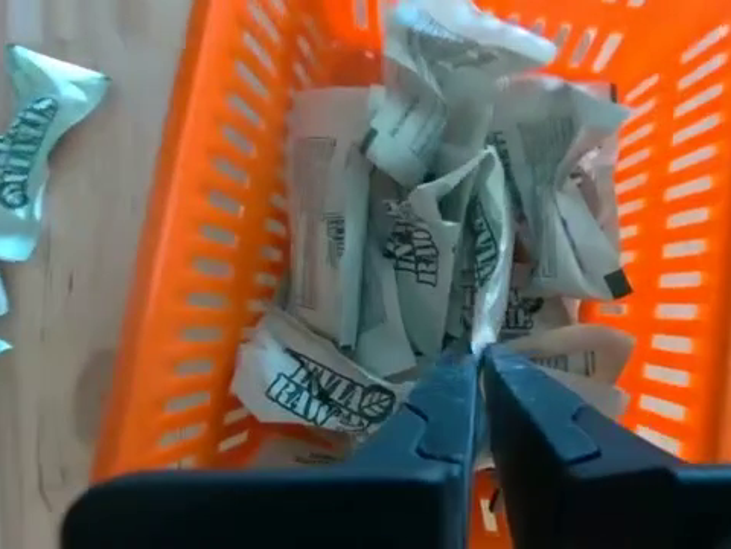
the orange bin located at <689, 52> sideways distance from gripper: 5 centimetres to the right
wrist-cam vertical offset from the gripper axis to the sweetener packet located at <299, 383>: 1 centimetre down
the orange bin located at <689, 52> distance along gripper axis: 3 centimetres
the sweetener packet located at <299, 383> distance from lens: 12 centimetres
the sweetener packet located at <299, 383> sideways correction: 4 centimetres to the left
